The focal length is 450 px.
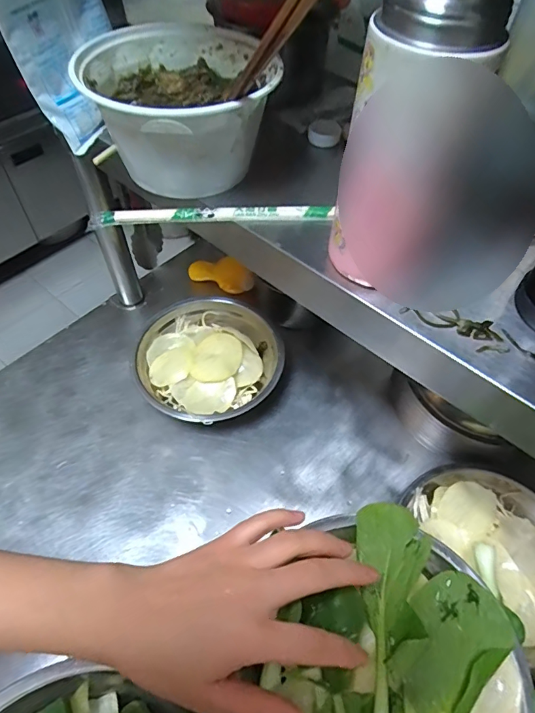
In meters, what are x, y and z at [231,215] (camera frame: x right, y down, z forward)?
(-0.029, -0.115, 0.368)

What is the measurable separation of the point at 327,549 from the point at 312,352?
0.396 m

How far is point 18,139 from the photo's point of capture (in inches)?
55.09

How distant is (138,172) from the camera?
0.393m

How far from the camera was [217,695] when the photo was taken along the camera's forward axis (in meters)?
0.246

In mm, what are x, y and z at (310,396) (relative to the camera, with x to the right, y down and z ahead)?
(59, 55, 616)

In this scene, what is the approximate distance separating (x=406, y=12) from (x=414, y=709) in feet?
1.285

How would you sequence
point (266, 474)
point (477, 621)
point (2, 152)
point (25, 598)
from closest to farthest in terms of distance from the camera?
point (25, 598), point (477, 621), point (266, 474), point (2, 152)

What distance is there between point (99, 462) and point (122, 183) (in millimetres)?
337

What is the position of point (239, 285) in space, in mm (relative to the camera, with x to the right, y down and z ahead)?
(-44, -109, 691)

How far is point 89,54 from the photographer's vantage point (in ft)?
1.161

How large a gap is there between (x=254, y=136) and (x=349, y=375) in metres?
0.348

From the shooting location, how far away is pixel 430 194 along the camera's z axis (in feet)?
0.923

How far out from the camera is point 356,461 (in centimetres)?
56.3

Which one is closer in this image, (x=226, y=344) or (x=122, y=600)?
(x=122, y=600)

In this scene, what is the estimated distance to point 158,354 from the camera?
602 millimetres

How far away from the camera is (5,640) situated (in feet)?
0.799

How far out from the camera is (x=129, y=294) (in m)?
0.682

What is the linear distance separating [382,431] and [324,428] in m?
0.076

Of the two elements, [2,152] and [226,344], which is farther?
[2,152]

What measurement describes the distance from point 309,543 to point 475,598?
142 millimetres

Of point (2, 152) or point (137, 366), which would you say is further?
point (2, 152)

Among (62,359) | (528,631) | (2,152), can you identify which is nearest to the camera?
(528,631)
